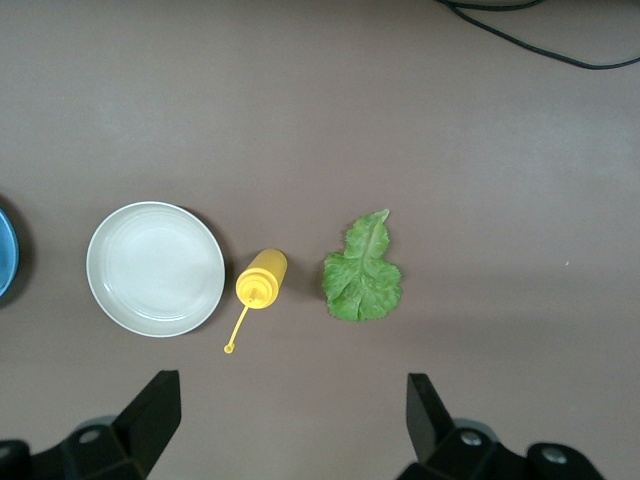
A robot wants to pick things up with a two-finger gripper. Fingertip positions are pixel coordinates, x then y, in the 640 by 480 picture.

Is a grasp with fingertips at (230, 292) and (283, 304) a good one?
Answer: Yes

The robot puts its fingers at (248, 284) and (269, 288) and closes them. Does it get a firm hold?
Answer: No

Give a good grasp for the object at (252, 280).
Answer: [[233, 280], [284, 291]]

